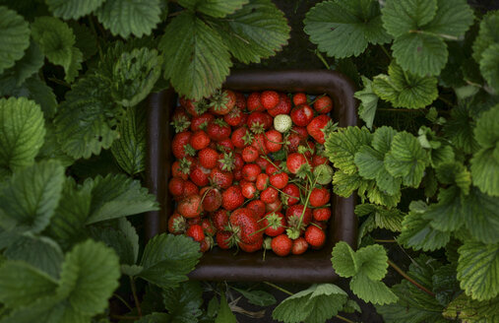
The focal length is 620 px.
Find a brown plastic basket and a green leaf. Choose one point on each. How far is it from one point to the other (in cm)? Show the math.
Brown plastic basket: pixel (241, 259), depth ≈ 70.1 cm
Green leaf: pixel (194, 56), depth ≈ 65.3 cm
Gap across the image ≈ 22.6 cm
Depth gap = 70.1 − 65.3 = 4.8 cm
Straight-line distance = √(gap across the image² + depth gap²) = √(22.6² + 4.8²) = 23.1 cm
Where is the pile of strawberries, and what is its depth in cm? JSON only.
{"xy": [251, 170], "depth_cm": 74.0}
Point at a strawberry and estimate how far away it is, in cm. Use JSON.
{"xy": [245, 226], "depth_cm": 71.4}
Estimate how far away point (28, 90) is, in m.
0.66
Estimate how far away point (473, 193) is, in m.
0.63
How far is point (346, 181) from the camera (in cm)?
69.0
